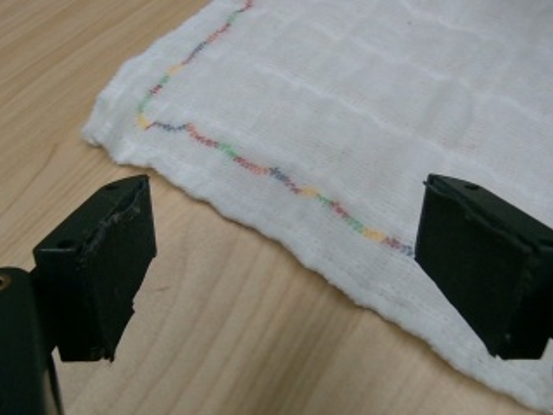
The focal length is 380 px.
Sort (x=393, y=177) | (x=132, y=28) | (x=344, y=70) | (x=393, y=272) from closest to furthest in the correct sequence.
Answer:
(x=393, y=272) → (x=393, y=177) → (x=344, y=70) → (x=132, y=28)

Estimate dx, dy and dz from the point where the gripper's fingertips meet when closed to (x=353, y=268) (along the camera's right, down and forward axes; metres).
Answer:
(0.033, 0.031, 0.056)

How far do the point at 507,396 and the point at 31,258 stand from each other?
0.205m

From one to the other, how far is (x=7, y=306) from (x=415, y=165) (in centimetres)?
17.8

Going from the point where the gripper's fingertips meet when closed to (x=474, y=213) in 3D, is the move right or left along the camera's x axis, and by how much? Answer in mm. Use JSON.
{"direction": "right", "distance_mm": 43}

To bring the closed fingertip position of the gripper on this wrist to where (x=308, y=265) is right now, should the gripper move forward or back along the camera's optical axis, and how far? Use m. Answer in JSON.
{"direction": "forward", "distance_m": 0.057}

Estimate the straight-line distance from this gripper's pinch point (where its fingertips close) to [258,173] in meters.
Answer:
0.083

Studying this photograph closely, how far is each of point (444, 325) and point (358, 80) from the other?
13.9 cm

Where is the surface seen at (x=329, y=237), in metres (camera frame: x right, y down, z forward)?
(0.024, 0.014, 0.172)

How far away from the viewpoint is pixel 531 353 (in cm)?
7.6

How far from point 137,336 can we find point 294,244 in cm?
7.7

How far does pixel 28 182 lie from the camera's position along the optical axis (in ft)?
0.622

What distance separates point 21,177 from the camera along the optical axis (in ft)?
0.628

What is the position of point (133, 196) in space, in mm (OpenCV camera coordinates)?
(-35, -3, 90)

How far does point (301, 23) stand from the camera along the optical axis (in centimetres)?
24.9

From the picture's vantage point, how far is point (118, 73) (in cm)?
22.9

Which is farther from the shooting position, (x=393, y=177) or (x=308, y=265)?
(x=393, y=177)

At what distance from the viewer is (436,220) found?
95 mm

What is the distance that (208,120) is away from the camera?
208 millimetres

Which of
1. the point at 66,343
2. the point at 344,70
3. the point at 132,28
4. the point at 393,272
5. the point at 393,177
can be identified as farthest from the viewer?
the point at 132,28

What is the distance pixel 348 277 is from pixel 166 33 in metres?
0.199

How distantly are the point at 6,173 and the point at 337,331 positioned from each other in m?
0.186

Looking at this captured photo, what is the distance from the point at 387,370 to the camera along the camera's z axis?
144mm

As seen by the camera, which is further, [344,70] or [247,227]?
[344,70]

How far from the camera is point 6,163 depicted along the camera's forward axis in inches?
7.73

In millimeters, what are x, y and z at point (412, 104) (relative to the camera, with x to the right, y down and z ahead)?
(75, -57, 209)

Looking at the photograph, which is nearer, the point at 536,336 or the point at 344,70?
the point at 536,336
